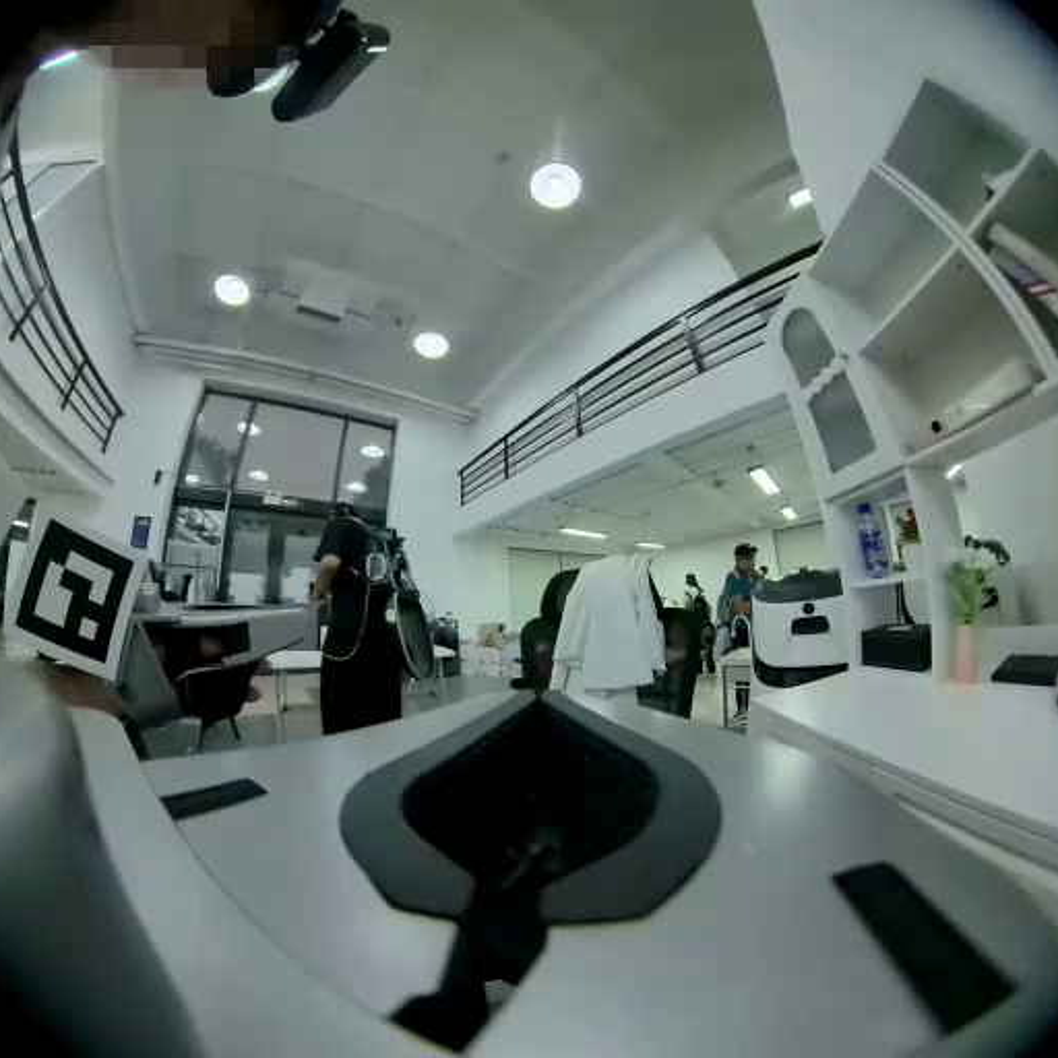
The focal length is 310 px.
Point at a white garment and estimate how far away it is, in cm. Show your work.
Location: (614, 623)
Edges: (561, 625), (660, 625)
Size in pixels = 660 - 561 = 99 px
Physical size: about 25.6 cm
Distance from the camera = focal length * physical size / size in pixels = 310 * 25.6 / 99 = 80.2 cm
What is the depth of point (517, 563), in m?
5.61
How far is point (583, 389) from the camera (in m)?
3.58
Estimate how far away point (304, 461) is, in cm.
374.1
